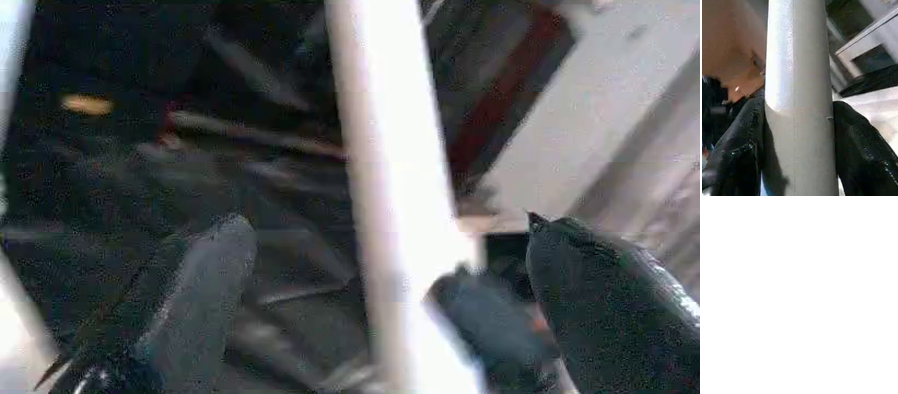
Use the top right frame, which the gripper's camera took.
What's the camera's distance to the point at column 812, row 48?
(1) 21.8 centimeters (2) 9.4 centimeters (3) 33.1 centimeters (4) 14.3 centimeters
(2)
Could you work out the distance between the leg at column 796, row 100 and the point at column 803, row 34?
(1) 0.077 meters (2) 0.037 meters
(2)
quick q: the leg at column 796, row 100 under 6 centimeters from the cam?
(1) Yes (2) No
(2)
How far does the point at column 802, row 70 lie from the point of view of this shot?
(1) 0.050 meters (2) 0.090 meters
(2)
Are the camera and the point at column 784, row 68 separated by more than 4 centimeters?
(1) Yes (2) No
(1)
